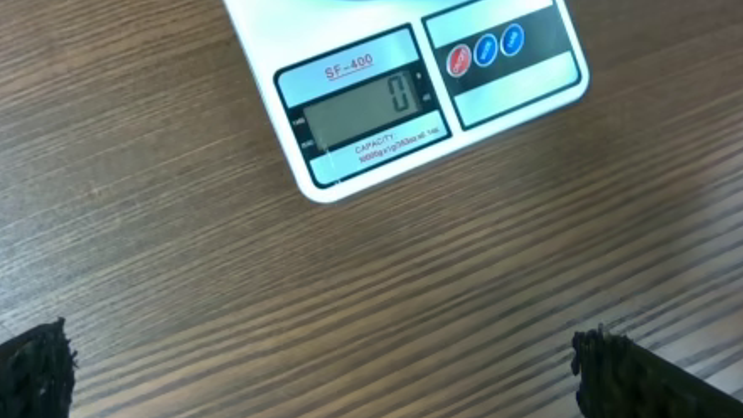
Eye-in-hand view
What lateral and vertical jog brings the TCP onto the line toward the white scale at pixel <430, 69>? Use mm. Right: 42 mm, up: 2 mm.
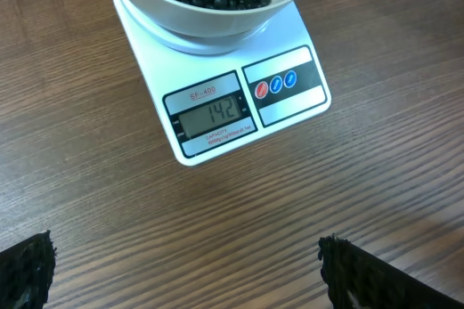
What lateral and vertical jog brings the TCP onto the line toward the scale at pixel <300, 42>? Use mm. Right: 94 mm, up: 45 mm.
